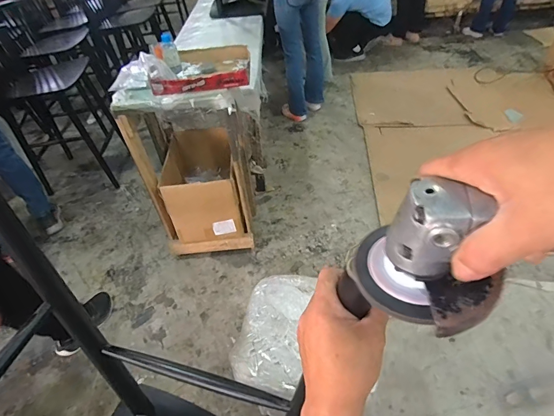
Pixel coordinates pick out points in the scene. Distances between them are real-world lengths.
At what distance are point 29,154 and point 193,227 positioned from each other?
1.323m

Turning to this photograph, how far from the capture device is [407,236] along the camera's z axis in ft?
0.812

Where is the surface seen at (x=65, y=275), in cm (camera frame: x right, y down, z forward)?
(-108.0, 34.6, 181.4)

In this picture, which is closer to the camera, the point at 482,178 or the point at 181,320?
the point at 482,178

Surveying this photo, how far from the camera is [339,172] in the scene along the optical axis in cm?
220.9

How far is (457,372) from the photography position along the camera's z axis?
1305mm

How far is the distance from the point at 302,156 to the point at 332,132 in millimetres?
356

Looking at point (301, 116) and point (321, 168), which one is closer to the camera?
point (321, 168)

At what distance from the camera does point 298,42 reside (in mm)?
2443

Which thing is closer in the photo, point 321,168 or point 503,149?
point 503,149

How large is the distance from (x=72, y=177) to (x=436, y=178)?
265.5 cm

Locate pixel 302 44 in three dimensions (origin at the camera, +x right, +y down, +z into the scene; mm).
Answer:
(178, -1144, 2483)

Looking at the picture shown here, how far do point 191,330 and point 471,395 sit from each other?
108.5 centimetres

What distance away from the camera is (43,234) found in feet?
6.620

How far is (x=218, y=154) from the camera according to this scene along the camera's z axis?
1968mm

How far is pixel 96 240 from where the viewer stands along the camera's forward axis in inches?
78.52

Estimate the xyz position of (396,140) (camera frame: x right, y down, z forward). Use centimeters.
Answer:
(76.7, -43.3, 228.5)

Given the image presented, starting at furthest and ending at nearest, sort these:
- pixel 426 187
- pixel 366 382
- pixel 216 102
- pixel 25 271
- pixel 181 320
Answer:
pixel 181 320, pixel 216 102, pixel 25 271, pixel 366 382, pixel 426 187

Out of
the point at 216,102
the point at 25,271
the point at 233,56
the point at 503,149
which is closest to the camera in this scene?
the point at 503,149

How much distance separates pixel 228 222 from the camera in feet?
5.431

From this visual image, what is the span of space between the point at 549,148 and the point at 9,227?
541 millimetres

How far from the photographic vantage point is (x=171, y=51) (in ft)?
4.206

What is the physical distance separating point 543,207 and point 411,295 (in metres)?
0.109
